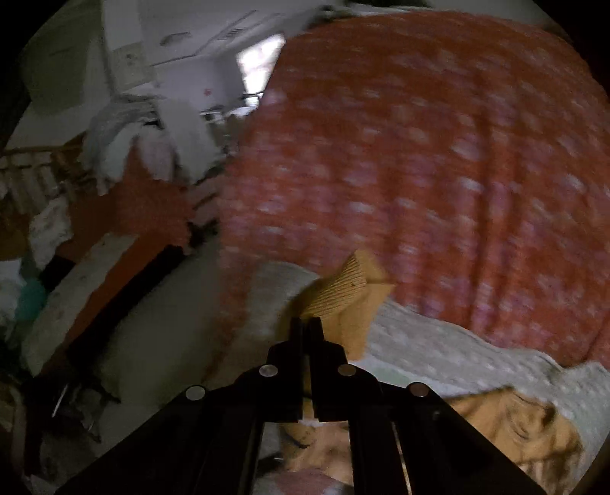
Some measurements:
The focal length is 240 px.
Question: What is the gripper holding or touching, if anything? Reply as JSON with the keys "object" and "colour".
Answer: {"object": "piece of fabric or clothing", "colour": "mustard yellow"}

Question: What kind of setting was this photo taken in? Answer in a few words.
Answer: A cluttered, dimly lit room indoors

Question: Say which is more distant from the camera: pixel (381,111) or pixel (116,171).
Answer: Pixel (116,171).

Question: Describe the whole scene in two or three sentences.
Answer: A black gripper reaches toward mustard-yellow clothing lying on a grey textured cover, with a large reddish-orange patterned cloth behind it. To the left is a dim, cluttered part of the room with piled fabrics and a strip of pale floor. A bright window shows in the background near the top.

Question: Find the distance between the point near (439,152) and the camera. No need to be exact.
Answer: 9 inches.

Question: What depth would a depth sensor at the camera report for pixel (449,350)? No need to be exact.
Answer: 12 inches.

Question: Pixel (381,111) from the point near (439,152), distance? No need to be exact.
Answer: 4 inches.

